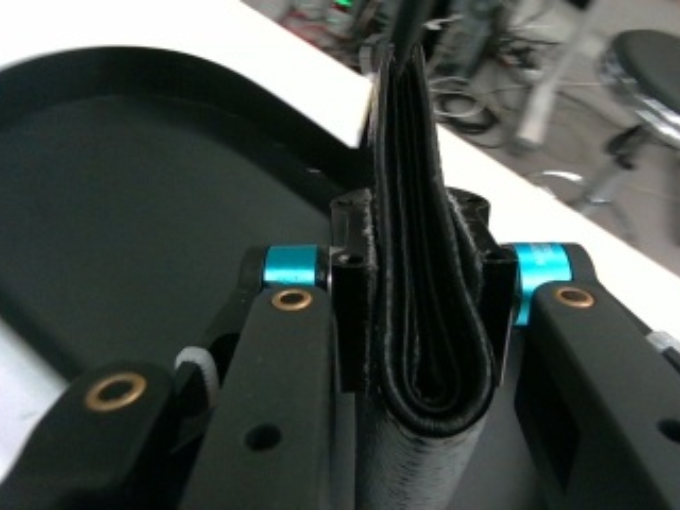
From the viewpoint of this photo, the folded black pouch near (419, 285) is 3.4 in away.
Of the spot at pixel (540, 234) and the spot at pixel (625, 338), the camera is closer to the spot at pixel (625, 338).
Comparing how far the spot at pixel (292, 432) and the spot at pixel (188, 164) are from the camera, the nearer is the spot at pixel (292, 432).
Out of the spot at pixel (154, 302) and the spot at pixel (302, 160), the one further from the camera is the spot at pixel (302, 160).
